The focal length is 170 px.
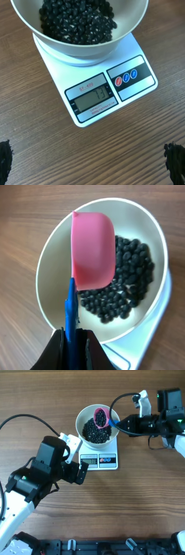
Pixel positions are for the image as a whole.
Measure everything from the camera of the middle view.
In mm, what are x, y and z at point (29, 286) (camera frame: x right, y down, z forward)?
(-154, 22, 396)

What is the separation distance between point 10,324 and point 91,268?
376mm

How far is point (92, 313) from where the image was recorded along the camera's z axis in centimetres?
23.7

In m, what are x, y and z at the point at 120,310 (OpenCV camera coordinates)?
(0.035, 0.042, 0.218)

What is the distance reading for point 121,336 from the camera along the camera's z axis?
151mm

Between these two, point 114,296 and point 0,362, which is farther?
point 0,362

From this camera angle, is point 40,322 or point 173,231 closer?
point 173,231

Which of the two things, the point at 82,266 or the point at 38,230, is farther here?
the point at 38,230

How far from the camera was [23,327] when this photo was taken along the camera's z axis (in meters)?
0.38

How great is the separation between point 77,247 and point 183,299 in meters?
0.17

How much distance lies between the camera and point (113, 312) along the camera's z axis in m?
0.22

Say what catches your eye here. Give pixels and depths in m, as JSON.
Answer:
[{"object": "pink scoop", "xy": [92, 249], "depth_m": 0.122}, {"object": "beans", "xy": [128, 282], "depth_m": 0.217}]

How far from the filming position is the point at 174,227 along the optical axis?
25.0 cm

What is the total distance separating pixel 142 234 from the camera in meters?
0.21

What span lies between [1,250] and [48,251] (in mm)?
366

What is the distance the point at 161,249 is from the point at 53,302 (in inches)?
5.92

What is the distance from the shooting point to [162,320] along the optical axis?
0.23 m

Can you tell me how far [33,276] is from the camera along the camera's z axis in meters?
0.40
